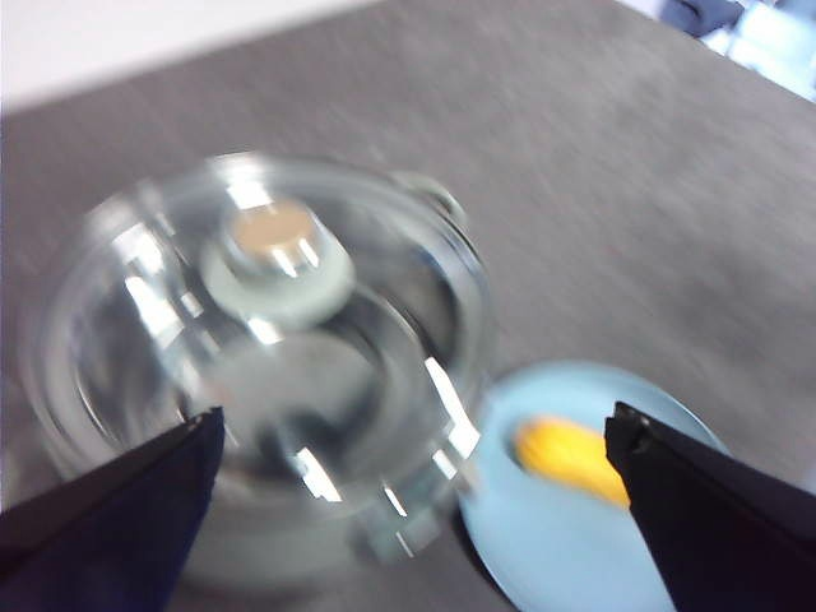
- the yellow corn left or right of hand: right
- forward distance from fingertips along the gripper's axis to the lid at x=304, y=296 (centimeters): 15.3
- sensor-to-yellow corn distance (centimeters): 10.1
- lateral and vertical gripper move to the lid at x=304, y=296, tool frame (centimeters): 5.6 to the left and 2.3 down
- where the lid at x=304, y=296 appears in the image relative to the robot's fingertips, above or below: above
